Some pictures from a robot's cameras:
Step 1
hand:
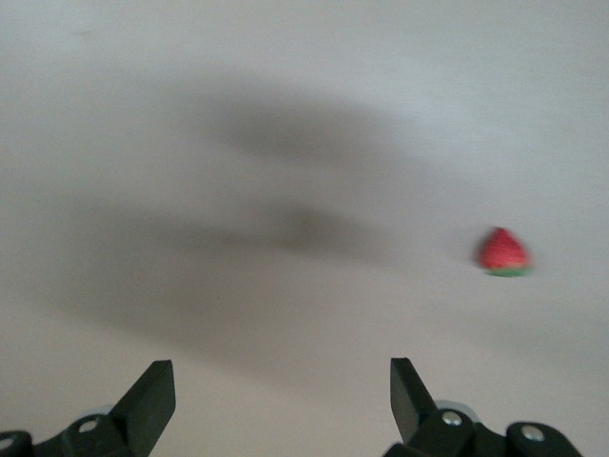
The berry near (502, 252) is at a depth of 27.6 centimetres.
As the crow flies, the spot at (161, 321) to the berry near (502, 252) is 29.9 centimetres.
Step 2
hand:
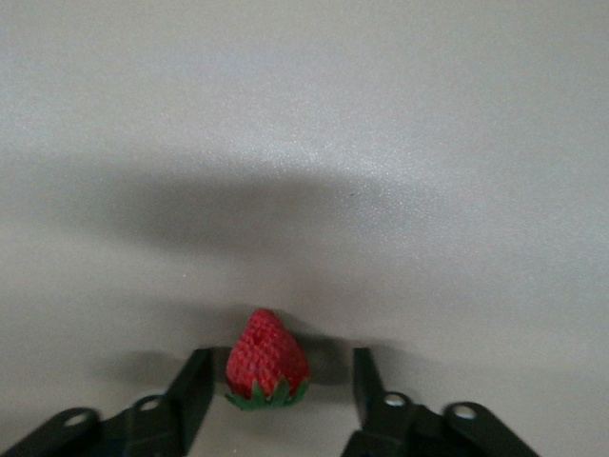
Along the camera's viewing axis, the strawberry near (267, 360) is 13.1 centimetres out.
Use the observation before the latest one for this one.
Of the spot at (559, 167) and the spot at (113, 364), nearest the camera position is the spot at (559, 167).
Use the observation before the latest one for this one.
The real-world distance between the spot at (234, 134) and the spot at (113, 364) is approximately 26.2 centimetres.
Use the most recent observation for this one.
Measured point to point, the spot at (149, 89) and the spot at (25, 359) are 11.6 centimetres apart.
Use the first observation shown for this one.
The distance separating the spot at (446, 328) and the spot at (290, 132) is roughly 20.3 centimetres.
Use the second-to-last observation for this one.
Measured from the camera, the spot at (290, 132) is 27.4 centimetres away.
